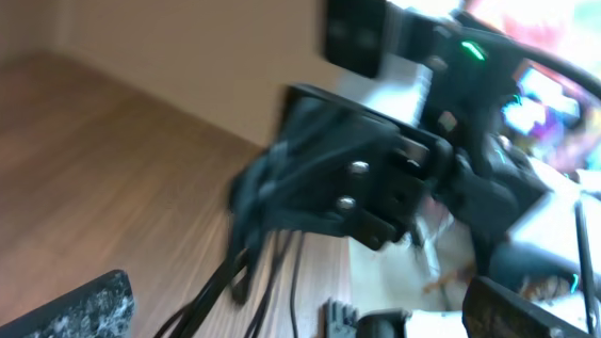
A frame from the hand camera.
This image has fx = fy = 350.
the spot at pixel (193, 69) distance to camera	816 millimetres
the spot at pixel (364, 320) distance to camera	440 millimetres
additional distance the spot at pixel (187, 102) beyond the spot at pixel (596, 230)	599 millimetres
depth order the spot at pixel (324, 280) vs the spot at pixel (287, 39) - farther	The spot at pixel (287, 39)
